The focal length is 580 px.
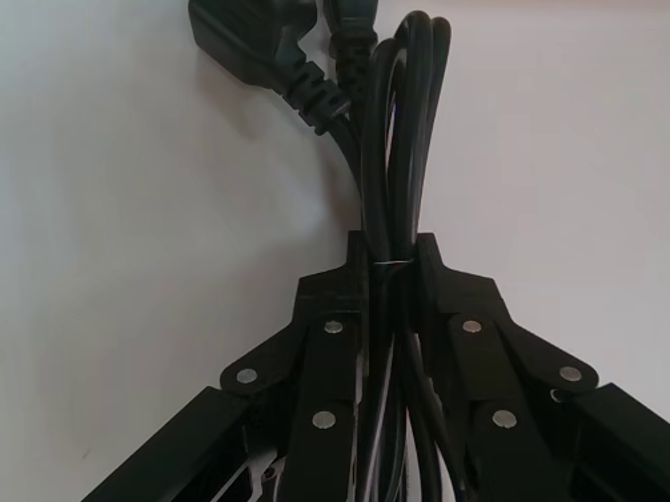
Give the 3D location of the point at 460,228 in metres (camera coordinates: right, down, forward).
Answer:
(0.043, -0.008, 0.197)

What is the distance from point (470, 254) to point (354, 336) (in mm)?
100

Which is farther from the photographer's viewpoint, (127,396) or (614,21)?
(614,21)

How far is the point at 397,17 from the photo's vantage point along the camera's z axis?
20.1 centimetres

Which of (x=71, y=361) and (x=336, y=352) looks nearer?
(x=336, y=352)

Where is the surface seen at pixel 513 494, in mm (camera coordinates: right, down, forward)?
(22, 30, 71)

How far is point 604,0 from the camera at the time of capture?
9.54 inches

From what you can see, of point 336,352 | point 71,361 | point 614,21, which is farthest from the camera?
point 614,21

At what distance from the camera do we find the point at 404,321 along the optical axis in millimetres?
141

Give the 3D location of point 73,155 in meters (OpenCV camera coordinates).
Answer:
(-0.074, -0.027, 0.169)

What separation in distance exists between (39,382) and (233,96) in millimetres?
102

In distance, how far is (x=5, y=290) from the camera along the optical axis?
0.158 meters

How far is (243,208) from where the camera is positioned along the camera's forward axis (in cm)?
18.6

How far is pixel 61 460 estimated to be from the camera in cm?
15.7

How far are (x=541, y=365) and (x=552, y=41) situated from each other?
17.1 cm

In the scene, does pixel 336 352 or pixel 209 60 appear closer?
pixel 336 352

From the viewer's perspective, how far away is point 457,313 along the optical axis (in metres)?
0.113

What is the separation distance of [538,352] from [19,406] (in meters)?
0.132

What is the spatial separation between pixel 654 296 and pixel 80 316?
0.209 m

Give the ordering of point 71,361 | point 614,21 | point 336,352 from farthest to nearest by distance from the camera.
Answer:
point 614,21 > point 71,361 > point 336,352

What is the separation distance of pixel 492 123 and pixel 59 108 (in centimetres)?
14.2

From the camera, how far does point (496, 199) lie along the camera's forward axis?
0.670 ft

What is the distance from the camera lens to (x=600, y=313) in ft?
0.703
